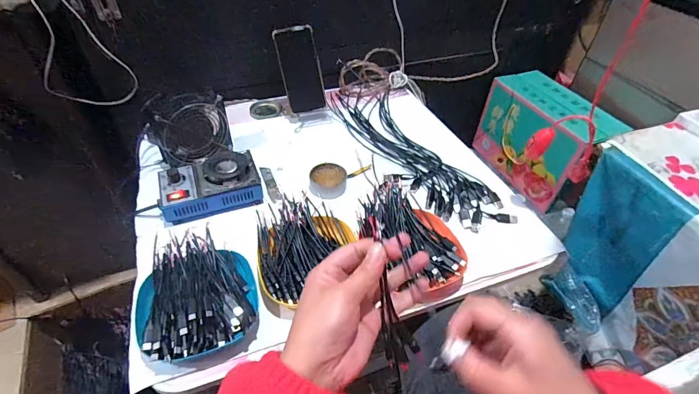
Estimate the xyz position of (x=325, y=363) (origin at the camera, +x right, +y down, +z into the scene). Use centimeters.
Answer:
(-1.7, 12.3, 28.0)

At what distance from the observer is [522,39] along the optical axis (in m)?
0.981

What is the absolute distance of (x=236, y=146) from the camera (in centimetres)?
72.0

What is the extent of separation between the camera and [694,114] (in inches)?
30.12

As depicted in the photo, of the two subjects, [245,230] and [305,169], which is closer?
[245,230]

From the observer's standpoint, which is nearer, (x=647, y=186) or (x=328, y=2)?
(x=647, y=186)

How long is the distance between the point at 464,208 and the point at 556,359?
1.155 ft

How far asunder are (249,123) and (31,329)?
566 millimetres

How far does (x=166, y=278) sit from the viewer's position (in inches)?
18.37

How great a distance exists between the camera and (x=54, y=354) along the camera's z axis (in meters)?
0.748

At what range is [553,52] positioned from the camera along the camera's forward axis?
1028 mm

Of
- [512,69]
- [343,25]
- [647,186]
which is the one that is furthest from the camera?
[512,69]

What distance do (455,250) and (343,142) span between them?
32.5cm

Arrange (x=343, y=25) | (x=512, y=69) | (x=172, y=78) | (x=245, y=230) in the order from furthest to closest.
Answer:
(x=512, y=69)
(x=343, y=25)
(x=172, y=78)
(x=245, y=230)

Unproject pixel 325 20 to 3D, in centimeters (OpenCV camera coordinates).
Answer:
(-5.0, -37.5, 80.8)

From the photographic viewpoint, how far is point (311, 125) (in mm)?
783

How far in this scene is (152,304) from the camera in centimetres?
43.9

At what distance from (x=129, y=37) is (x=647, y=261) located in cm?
103.3

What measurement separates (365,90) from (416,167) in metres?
0.295

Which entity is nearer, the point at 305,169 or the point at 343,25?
the point at 305,169

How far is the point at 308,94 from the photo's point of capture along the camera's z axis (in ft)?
2.595

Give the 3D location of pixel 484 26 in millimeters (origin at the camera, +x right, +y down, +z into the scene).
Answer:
(330, -416, 923)

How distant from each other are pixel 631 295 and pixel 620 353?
0.158 m
